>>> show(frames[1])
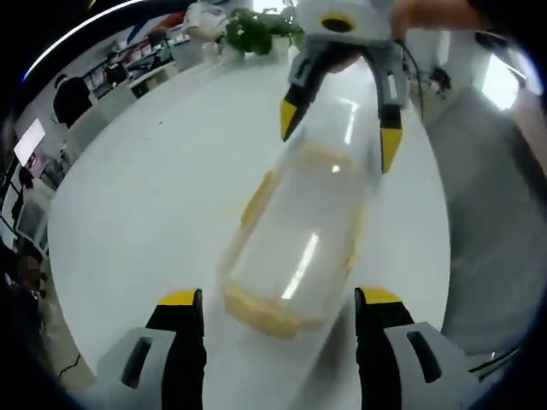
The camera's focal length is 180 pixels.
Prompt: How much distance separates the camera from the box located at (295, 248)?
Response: Roughly 0.165 m.

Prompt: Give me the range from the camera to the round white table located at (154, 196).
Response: It's 0.214 m away.

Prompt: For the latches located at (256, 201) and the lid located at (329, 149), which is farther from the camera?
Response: The lid lies farther out.

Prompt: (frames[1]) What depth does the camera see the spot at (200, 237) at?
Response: Looks like 0.177 m.

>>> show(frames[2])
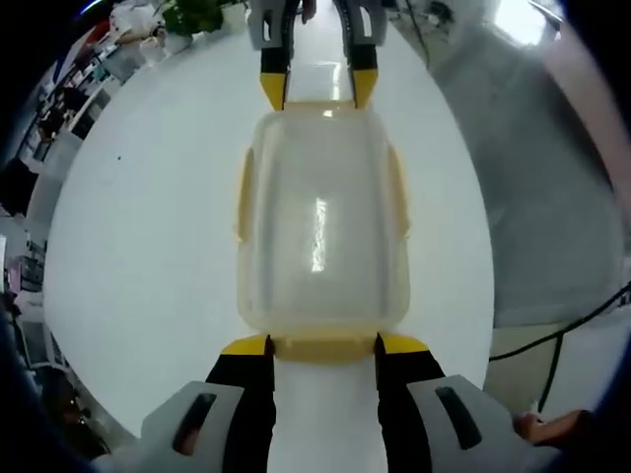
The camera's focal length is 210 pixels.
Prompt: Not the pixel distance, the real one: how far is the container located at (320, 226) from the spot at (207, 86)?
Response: It's about 0.366 m.

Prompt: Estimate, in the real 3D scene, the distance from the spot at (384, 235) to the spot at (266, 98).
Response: They're about 0.249 m apart.

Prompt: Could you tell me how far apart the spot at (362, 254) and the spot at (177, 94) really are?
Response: Somewhere around 0.470 m.

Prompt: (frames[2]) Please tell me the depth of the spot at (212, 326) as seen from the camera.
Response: Looks like 0.165 m.

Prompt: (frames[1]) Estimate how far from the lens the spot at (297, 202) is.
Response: Depth: 0.193 m.

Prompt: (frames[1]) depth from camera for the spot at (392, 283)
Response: I'd estimate 0.137 m.

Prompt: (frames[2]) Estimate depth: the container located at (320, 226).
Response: Around 0.164 m.

